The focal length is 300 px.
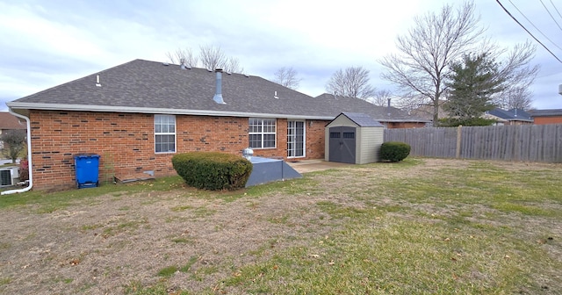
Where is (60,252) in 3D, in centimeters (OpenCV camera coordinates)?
(-296, 141, 398)

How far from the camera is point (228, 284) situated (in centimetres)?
309

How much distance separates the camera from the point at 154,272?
338 cm

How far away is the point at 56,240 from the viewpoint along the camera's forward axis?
443cm

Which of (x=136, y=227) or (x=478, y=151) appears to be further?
(x=478, y=151)

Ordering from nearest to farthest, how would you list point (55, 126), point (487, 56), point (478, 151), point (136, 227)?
1. point (136, 227)
2. point (55, 126)
3. point (478, 151)
4. point (487, 56)

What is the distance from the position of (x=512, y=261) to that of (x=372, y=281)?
6.13ft

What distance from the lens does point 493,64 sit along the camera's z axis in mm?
21062

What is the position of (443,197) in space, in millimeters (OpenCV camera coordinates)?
(3767, 1174, 6898)

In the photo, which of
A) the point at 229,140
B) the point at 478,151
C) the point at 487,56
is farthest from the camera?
the point at 487,56

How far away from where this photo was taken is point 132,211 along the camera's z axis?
5977 mm

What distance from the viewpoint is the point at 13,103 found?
7.54 metres

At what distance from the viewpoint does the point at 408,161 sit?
15102mm

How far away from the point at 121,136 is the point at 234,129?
4.32m

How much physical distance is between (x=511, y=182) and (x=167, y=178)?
1075 cm

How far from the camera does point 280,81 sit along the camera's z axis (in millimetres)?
43500

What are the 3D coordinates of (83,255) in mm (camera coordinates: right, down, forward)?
(-2561, 1409, 3854)

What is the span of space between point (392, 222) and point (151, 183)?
717 cm

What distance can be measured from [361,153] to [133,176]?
31.7ft

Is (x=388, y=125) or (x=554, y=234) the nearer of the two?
(x=554, y=234)

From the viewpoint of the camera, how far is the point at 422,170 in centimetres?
1155

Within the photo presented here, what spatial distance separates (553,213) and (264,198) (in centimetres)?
563

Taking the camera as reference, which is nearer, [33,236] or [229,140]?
[33,236]
